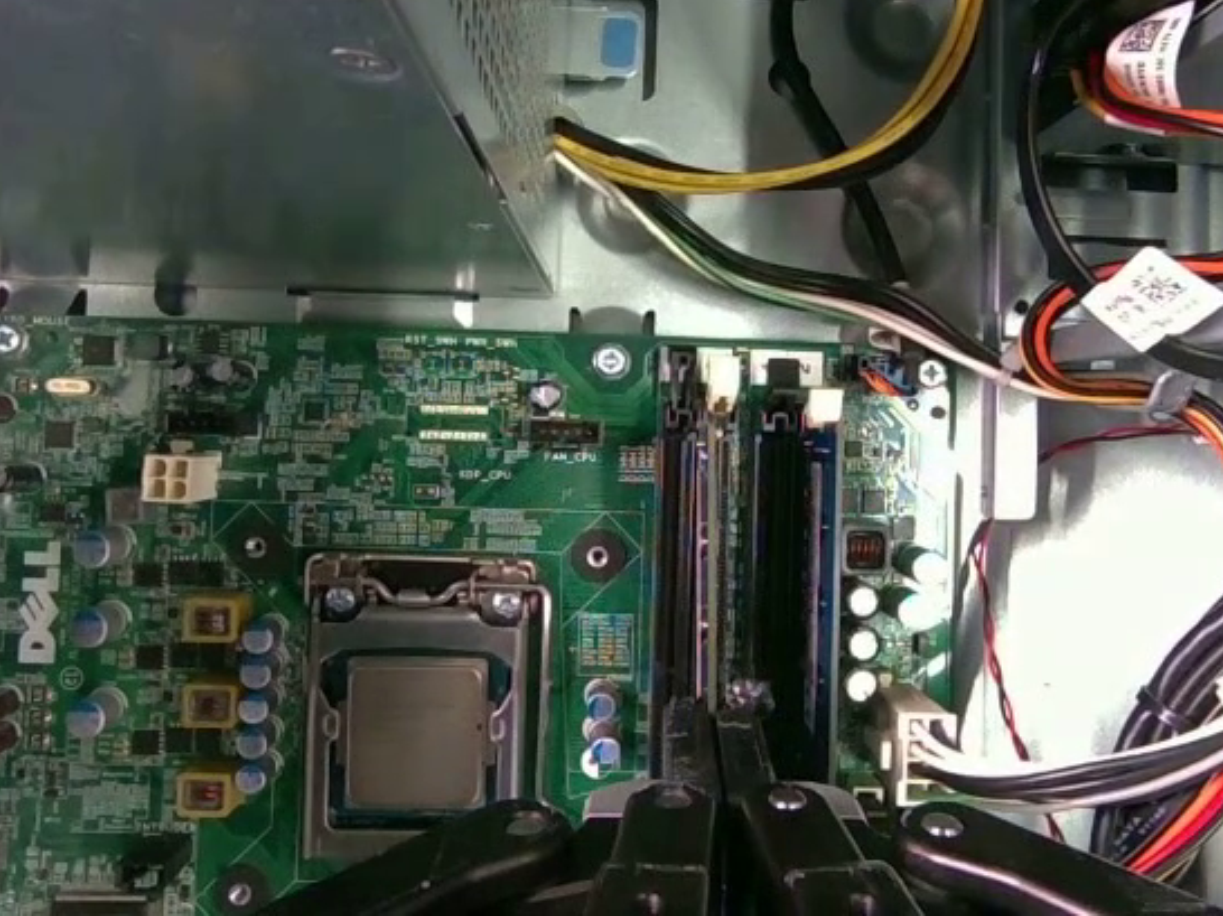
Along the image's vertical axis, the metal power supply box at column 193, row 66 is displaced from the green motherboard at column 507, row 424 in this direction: up.
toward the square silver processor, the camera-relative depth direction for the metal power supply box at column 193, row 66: farther
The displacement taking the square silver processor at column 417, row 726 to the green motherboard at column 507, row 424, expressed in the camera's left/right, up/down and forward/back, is 1.8 centimeters to the right, 6.4 centimeters up and 0.9 centimeters forward.
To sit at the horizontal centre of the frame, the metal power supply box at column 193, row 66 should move right.
